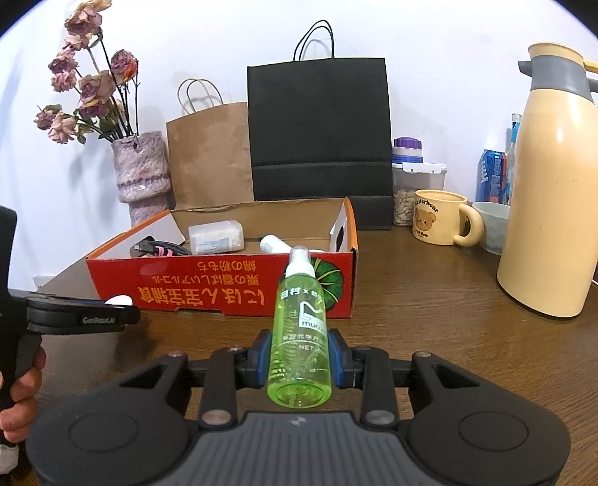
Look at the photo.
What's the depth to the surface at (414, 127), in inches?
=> 20.6 inches, roughly.
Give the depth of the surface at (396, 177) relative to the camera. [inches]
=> It's about 18.8 inches away.
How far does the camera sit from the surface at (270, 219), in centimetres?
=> 47.3 centimetres.
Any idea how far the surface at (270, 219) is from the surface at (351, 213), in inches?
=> My estimate is 6.8 inches.
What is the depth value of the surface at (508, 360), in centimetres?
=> Depth: 18.7 centimetres.
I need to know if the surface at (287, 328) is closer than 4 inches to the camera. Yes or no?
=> No.
